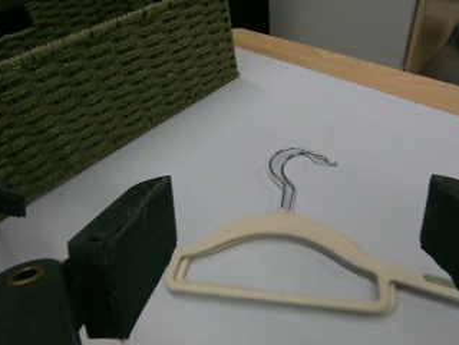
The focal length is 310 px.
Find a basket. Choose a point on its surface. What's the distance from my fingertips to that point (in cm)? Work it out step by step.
Where the fingertips would meet: pixel (295, 196), depth ≈ 11.2 cm
Basket: pixel (62, 101), depth ≈ 28.1 cm
Forward = object depth - fingertip depth = 28.1 - 11.2 = 16.9 cm
Right of the fingertips ≈ -19.7 cm
Down from the fingertips ≈ -7.3 cm
Distance = √(forward² + right² + down²) = √(16.9² + (-19.7)² + (-7.3)²) = 27.0 cm
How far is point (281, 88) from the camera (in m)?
0.40
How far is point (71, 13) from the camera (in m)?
0.46
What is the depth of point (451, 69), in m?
1.47
